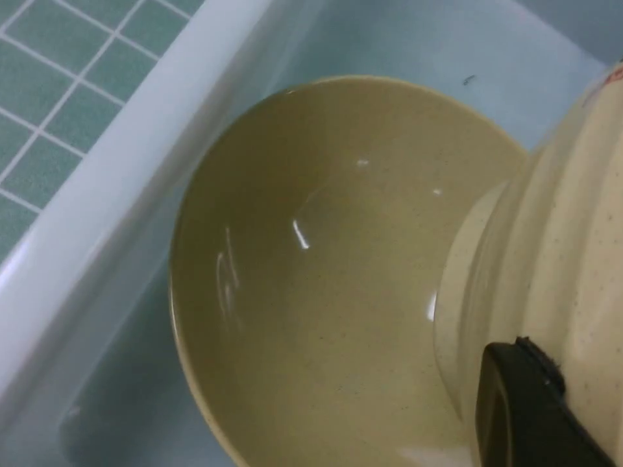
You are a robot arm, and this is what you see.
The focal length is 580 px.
* **depth of the white tub at (x=66, y=213):** 18.3 centimeters
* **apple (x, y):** Apple not found
